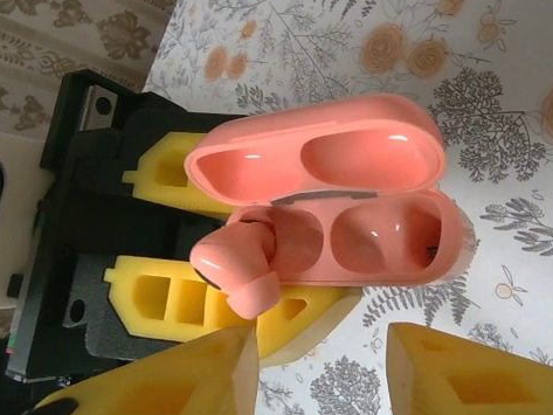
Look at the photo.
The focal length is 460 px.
**Question:** Measuring each object's horizontal distance from the right edge of the image, which is closer, the earbud at (232, 257) or the lid at (368, 142)?
**Answer:** The lid

**Question:** In Hebrew reading order, which of the lid at (368, 142) or the earbud at (232, 257) would be read first?
**Answer:** The lid

